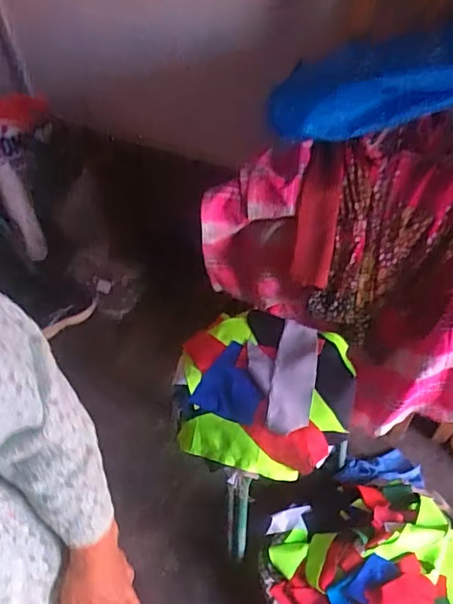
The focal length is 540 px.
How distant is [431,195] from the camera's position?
914 mm

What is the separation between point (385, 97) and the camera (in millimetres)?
944

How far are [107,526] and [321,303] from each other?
0.636 metres

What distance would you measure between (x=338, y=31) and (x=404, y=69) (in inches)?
16.26

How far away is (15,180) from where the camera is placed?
1.644 m

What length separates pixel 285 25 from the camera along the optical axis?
1.351m

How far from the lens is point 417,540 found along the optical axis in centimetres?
99.0

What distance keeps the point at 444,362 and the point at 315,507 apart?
0.406 m

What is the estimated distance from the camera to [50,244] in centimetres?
167.4

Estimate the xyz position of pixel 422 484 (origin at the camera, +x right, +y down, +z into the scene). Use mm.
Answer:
(459, 432, 1184)

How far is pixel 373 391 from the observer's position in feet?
3.464

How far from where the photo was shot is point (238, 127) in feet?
5.031

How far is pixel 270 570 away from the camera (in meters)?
1.007

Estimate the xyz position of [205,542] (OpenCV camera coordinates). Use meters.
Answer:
(-0.049, 0.551, 1.125)

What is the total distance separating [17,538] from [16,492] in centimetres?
4.1

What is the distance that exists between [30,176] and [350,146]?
995mm

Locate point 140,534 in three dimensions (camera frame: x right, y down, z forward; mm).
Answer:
(-196, 528, 1125)

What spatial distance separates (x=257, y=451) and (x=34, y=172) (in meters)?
1.117
